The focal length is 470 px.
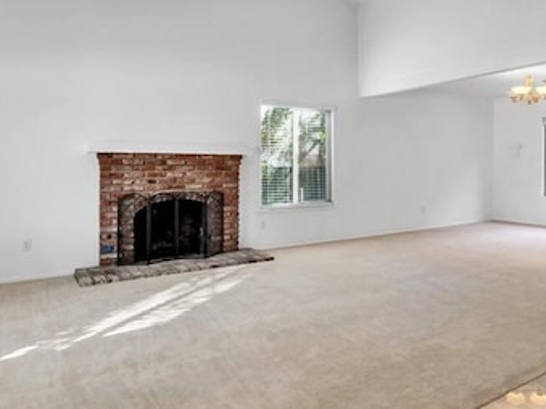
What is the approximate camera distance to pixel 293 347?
10.6 feet

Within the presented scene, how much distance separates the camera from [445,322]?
138 inches

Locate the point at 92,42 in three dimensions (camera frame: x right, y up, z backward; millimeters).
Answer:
(-1975, 1827, -5490)

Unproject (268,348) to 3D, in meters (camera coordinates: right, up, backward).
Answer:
(-0.01, -0.94, -3.24)

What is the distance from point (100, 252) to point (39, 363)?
255 cm

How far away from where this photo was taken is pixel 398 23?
6397 mm

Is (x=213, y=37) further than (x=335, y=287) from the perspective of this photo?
Yes

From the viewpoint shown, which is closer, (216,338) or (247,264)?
(216,338)

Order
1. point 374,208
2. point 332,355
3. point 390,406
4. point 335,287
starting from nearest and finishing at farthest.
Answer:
point 390,406 < point 332,355 < point 335,287 < point 374,208

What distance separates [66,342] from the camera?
3.57 m

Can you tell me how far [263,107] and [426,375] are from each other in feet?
15.6

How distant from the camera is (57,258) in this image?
5510 millimetres

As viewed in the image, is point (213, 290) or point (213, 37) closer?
point (213, 290)

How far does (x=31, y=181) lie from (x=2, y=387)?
2882 millimetres

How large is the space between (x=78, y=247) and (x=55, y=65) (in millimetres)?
1984

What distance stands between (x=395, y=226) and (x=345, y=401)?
565 centimetres

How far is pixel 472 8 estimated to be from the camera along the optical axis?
203 inches

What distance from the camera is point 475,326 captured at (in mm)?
3401

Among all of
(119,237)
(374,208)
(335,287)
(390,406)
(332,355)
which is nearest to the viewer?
(390,406)

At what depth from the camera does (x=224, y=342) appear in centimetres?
340

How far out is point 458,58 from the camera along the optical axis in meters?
5.44

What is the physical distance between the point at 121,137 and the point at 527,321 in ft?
15.2

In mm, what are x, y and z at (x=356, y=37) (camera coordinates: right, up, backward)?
(1366, 2700, -7316)
